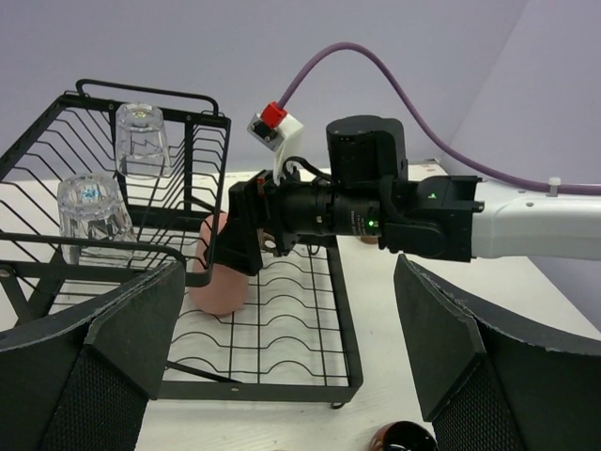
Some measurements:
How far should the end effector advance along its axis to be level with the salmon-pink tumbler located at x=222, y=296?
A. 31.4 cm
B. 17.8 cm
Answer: B
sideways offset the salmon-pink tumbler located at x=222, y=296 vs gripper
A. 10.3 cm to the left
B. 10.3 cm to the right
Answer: A
